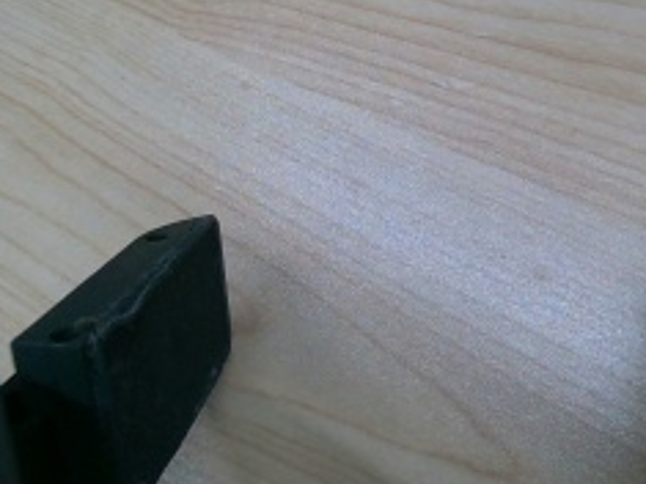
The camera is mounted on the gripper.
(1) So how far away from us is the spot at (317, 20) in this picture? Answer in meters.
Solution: 0.135
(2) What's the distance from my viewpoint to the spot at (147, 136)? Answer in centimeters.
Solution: 12.7
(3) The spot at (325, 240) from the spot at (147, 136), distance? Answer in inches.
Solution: 1.7
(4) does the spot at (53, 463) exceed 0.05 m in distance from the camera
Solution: yes
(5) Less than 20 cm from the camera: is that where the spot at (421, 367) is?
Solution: yes
